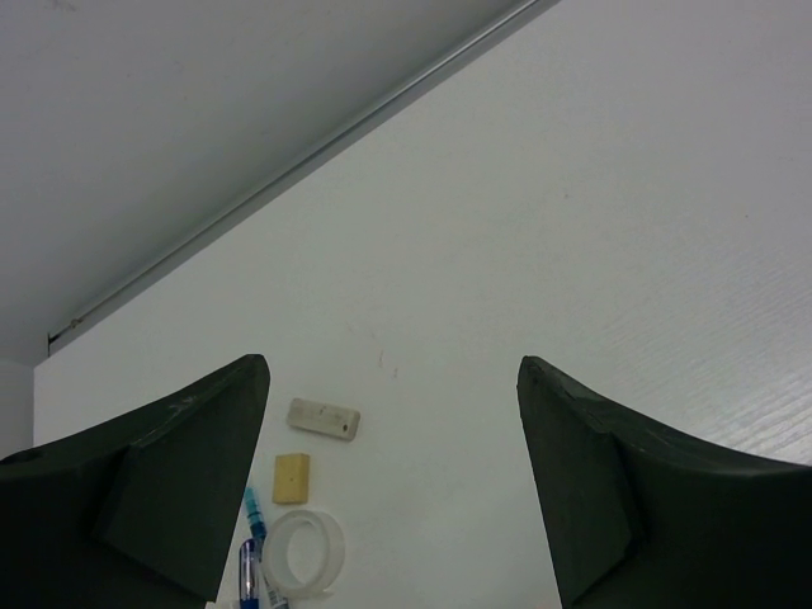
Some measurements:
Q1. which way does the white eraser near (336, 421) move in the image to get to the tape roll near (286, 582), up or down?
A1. down

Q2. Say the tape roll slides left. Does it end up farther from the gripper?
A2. yes

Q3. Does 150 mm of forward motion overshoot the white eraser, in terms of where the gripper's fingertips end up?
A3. yes

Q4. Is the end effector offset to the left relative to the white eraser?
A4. no

